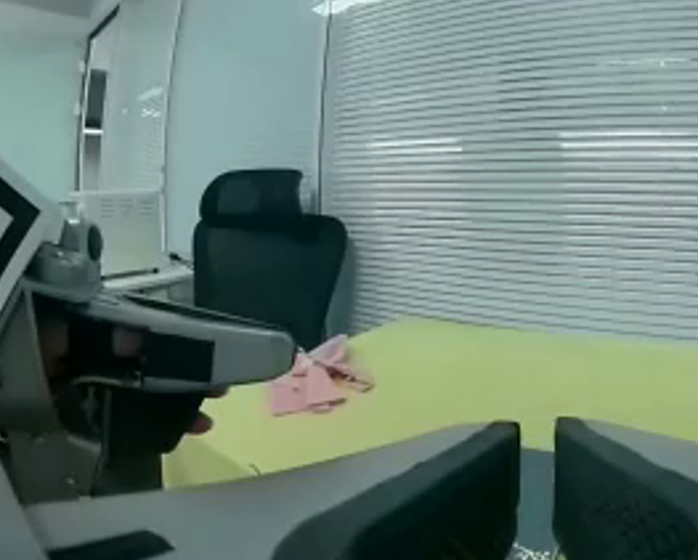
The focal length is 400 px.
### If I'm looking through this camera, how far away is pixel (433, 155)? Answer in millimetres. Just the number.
897

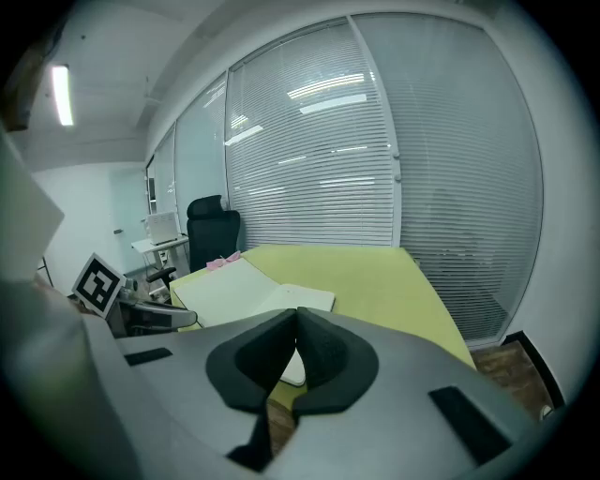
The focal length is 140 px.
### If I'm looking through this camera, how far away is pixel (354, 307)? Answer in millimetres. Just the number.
263

